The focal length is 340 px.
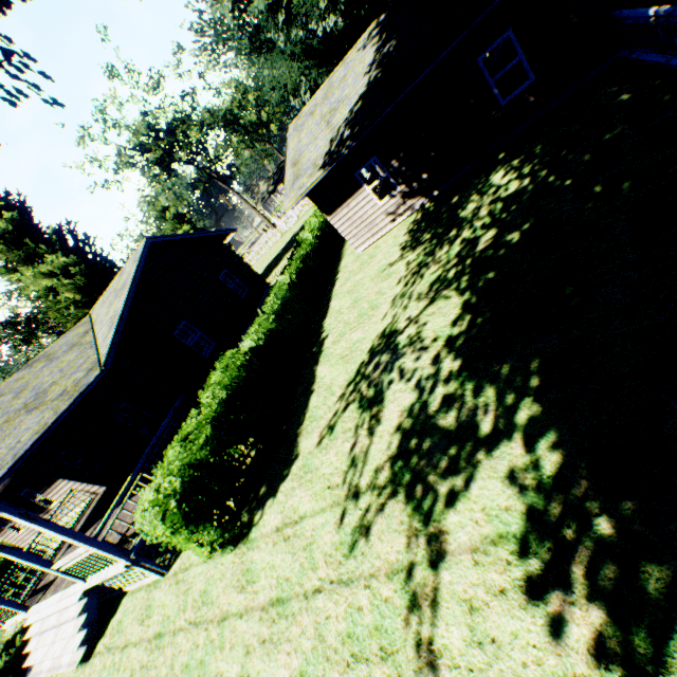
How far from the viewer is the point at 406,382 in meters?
7.03

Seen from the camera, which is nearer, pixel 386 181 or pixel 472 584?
pixel 472 584

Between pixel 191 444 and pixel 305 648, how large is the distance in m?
4.52

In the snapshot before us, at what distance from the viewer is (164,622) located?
759 cm

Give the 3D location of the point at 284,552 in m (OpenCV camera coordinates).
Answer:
(-1.02, 4.01, 6.34)

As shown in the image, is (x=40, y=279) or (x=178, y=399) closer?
(x=178, y=399)

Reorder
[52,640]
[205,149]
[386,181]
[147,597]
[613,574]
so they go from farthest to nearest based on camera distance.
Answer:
1. [205,149]
2. [386,181]
3. [52,640]
4. [147,597]
5. [613,574]

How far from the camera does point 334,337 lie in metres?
11.1

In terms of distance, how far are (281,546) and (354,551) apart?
1946 mm

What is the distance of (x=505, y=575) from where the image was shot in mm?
3691

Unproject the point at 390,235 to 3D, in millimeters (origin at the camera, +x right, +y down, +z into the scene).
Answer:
(2145, -4225, 13867)

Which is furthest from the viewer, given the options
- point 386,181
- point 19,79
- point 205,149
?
point 205,149

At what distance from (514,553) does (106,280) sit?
30220 millimetres

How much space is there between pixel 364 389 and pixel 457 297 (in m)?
3.00

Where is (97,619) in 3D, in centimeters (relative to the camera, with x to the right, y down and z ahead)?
(-716, 836, 1007)

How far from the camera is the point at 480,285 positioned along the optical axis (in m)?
7.39

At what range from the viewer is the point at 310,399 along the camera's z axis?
9.56m

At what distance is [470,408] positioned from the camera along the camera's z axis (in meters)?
5.46

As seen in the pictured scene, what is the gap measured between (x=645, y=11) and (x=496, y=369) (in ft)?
30.0

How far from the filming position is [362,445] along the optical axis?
22.1ft

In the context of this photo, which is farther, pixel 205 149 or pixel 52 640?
pixel 205 149

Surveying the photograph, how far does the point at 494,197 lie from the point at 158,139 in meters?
39.8

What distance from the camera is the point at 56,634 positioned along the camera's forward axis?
9930 mm
